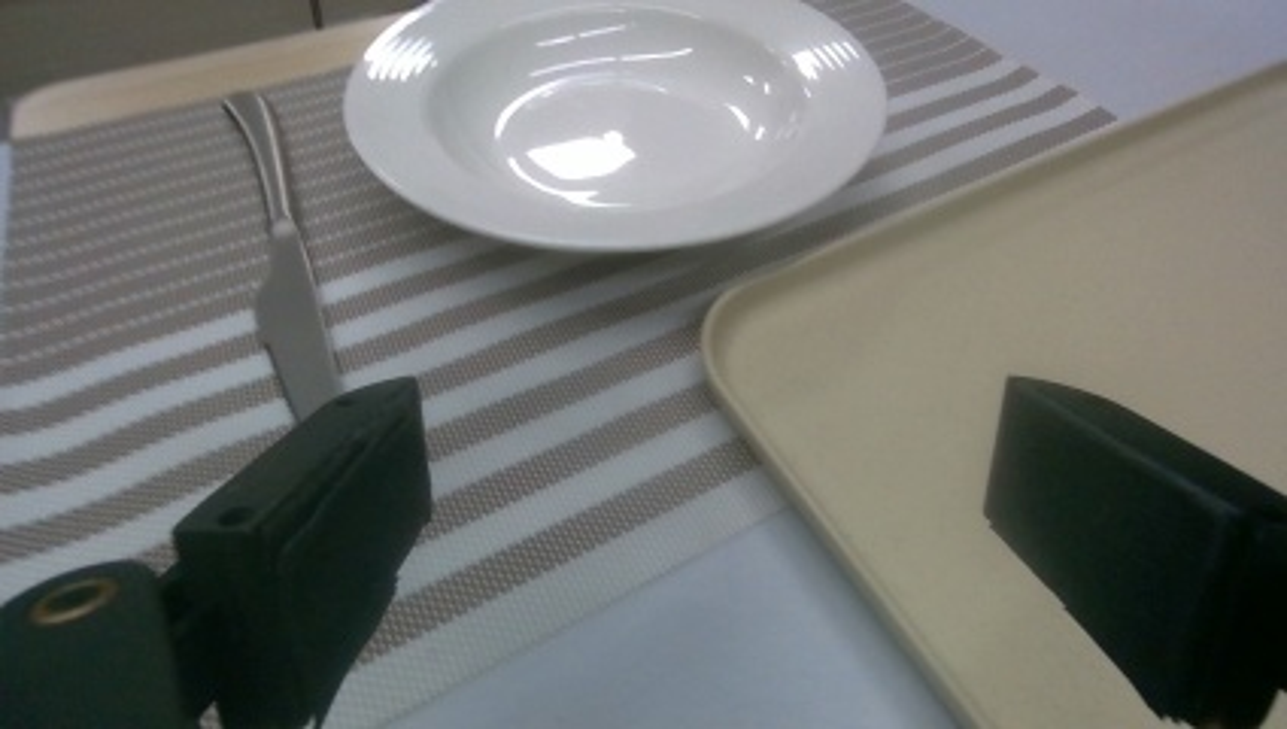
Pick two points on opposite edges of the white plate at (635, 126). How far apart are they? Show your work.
Actual size ≈ 19.7 cm
Edges: (347, 126), (881, 126)
Size in pixels = 881 - 347 = 534 px
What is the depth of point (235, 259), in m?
0.24
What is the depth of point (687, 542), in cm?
17.9
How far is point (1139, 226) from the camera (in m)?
0.26
